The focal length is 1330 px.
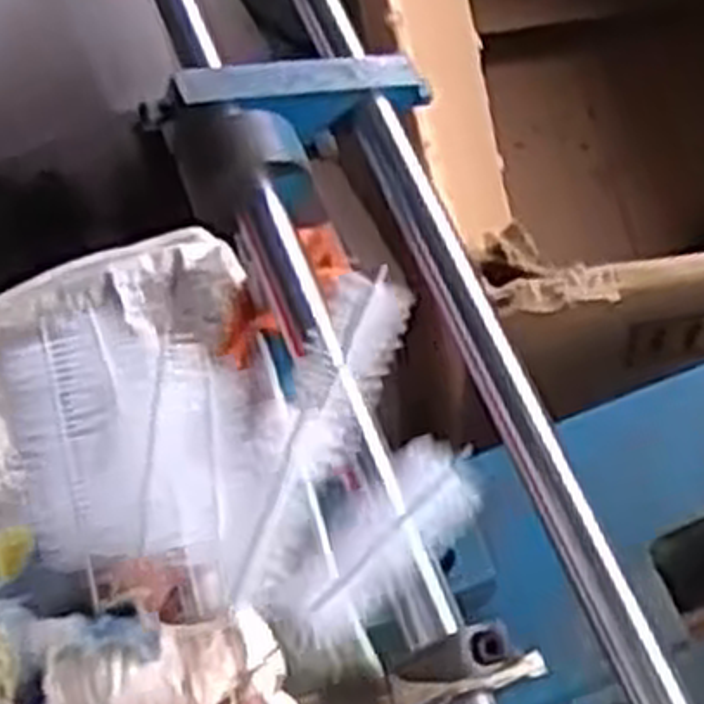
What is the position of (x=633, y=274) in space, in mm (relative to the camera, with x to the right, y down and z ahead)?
(120, -33, 556)

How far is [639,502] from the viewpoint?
0.487m

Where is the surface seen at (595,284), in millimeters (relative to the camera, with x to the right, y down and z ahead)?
(103, -28, 556)

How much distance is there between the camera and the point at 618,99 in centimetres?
94.7

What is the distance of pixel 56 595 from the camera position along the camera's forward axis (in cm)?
29.8

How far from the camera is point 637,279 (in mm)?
558

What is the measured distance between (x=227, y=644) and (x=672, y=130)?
72.0cm

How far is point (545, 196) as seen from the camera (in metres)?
0.954

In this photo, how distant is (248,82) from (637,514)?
20.8 cm

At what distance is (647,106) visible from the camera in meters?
0.941

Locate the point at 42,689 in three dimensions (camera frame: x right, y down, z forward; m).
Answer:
(-0.060, 0.066, 0.279)

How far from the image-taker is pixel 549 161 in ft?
3.120

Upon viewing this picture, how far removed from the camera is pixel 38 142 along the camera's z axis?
103.9cm

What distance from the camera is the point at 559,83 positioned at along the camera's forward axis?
96.1 cm

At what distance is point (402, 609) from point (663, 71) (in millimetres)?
686

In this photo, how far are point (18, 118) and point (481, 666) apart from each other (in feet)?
2.559
